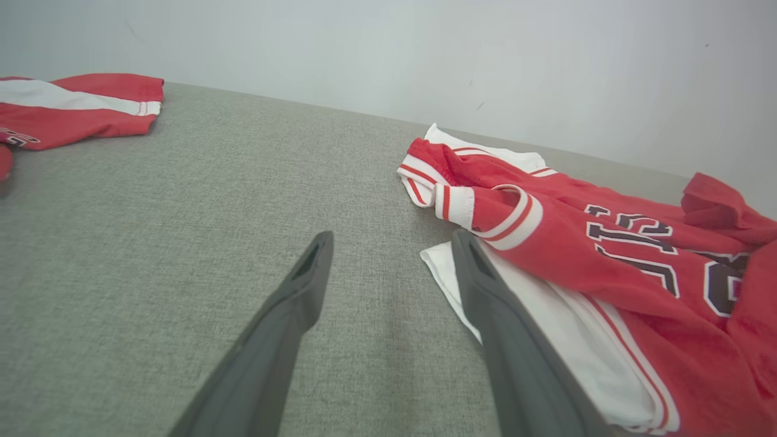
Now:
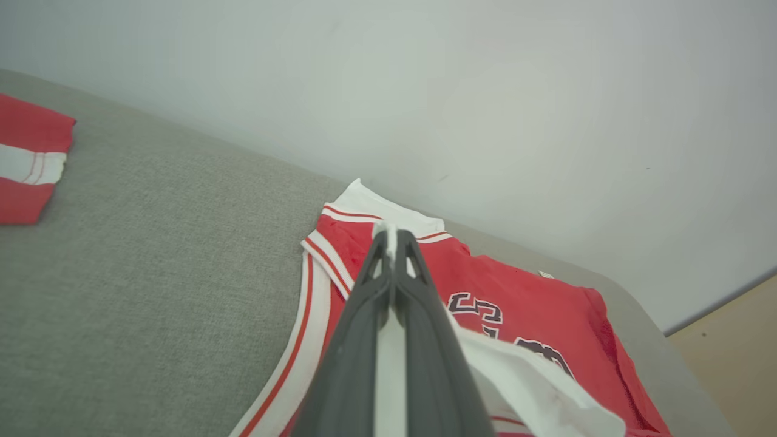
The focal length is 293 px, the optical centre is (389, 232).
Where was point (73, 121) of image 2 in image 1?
[162, 82]
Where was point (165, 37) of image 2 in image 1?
[215, 31]
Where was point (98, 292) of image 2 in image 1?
[196, 164]
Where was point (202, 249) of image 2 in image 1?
[265, 143]
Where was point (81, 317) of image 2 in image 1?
[187, 176]
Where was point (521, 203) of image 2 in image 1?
[571, 111]
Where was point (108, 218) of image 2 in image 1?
[196, 130]
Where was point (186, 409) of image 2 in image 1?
[265, 220]
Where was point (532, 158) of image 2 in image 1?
[571, 57]
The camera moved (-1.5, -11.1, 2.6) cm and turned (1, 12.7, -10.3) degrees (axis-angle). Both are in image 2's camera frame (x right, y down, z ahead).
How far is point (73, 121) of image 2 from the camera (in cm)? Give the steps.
Same point in image 1: (162, 82)
Lens distortion: too large to triangulate
Depth by eye: about 21.4 cm
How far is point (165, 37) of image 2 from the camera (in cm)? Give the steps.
Same point in image 1: (215, 31)
Lens distortion: too large to triangulate
Depth by eye: about 36.1 cm
